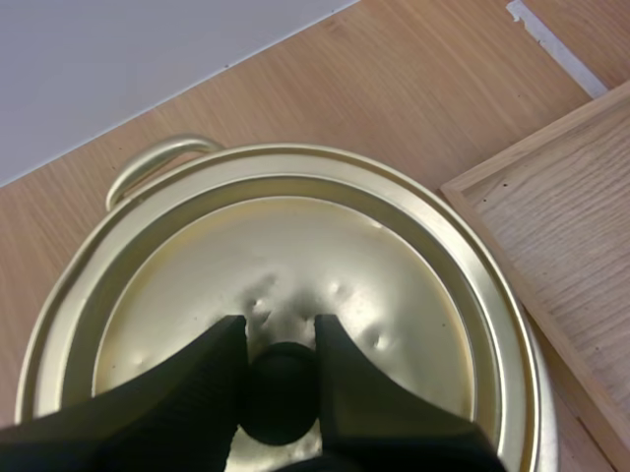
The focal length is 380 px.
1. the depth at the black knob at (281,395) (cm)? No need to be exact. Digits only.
11
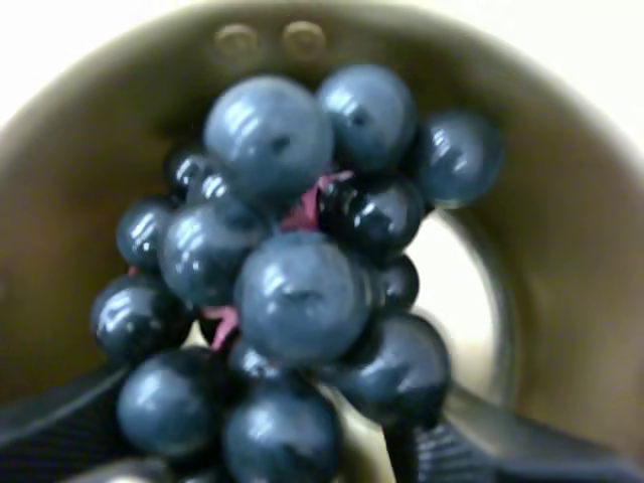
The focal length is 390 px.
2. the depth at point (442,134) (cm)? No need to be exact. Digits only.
9
